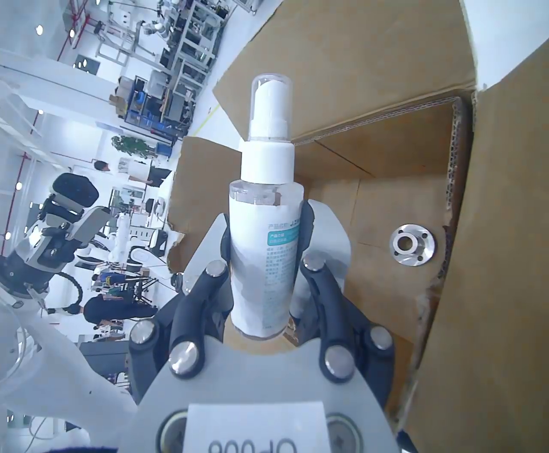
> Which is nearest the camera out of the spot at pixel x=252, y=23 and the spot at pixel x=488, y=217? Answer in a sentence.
It's the spot at pixel x=488, y=217.
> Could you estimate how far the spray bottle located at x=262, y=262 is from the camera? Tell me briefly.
Depth: 10.8 centimetres.
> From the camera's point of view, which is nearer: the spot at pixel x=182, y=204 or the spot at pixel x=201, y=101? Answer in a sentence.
The spot at pixel x=182, y=204 is closer to the camera.
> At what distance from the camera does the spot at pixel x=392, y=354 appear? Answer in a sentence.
That's 6.4 centimetres.
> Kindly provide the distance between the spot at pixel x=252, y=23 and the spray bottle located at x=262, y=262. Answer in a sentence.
My estimate is 401.5 centimetres.
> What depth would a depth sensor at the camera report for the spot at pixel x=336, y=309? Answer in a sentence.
It's 7.0 centimetres away.
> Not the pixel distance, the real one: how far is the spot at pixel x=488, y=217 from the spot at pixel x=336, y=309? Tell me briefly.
Roughly 11.0 centimetres.
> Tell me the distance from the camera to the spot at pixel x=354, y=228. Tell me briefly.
35.1 centimetres, roughly.
